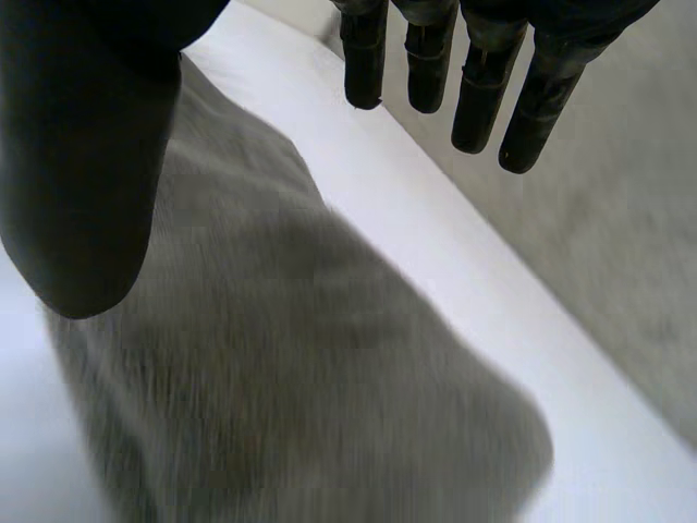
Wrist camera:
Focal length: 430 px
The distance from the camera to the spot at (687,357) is 0.507 m.
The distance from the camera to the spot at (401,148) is 0.661 m.
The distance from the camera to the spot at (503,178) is 0.648 m.
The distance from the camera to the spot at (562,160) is 0.594 m.
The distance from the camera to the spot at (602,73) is 0.558 m.
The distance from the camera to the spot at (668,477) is 0.416 m.
